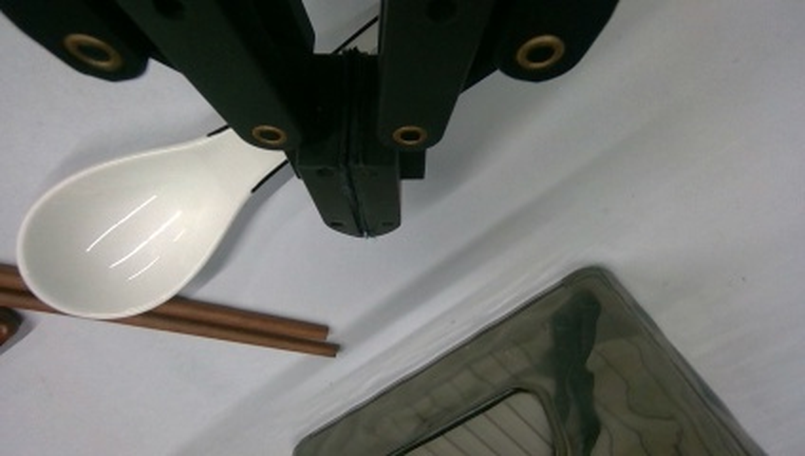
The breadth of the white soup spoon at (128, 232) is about 4.3 cm.
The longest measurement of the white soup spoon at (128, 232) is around 6.4 cm.
